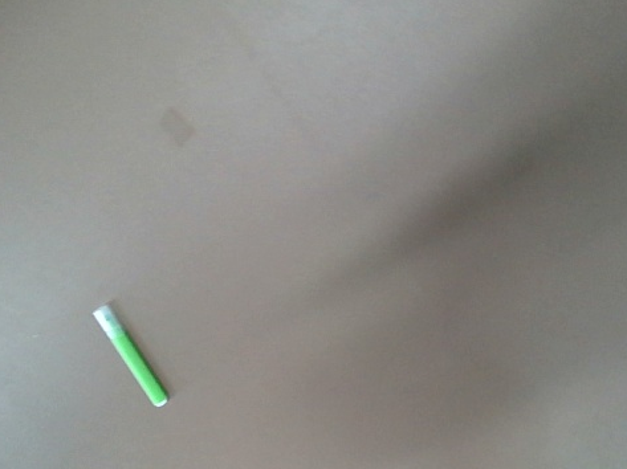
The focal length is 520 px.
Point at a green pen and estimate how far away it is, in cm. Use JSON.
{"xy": [104, 315], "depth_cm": 54.8}
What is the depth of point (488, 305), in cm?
50.2
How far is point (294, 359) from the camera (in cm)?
55.2
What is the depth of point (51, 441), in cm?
64.2
